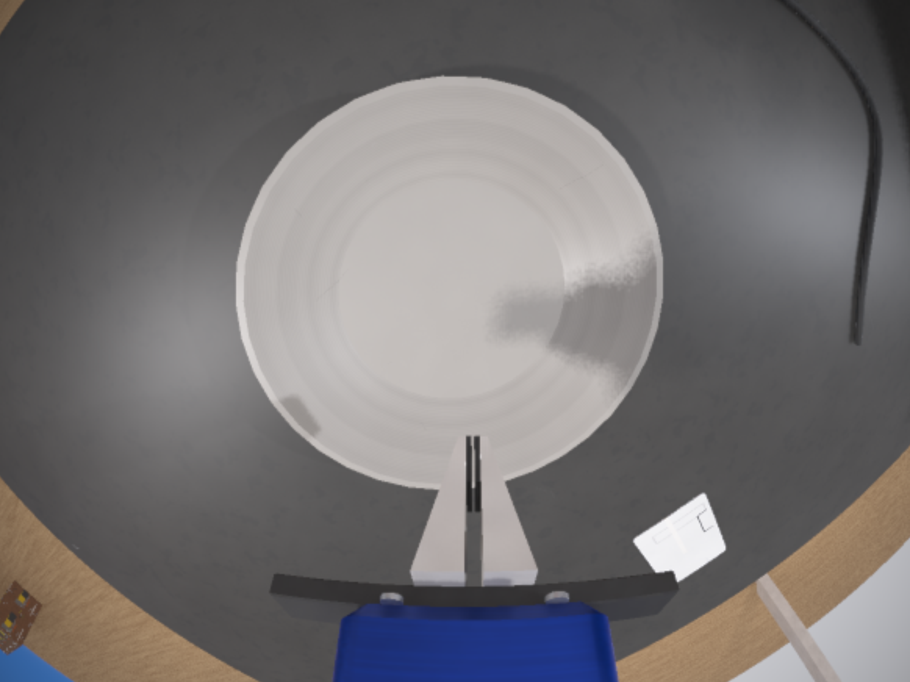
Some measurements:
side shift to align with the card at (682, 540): Right: 140 millimeters
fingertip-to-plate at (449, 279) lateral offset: Left: 8 millimeters
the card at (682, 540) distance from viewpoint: 255 millimeters
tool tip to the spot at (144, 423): 166 millimeters
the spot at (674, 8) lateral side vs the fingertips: Right
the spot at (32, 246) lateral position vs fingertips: Left: 207 millimeters
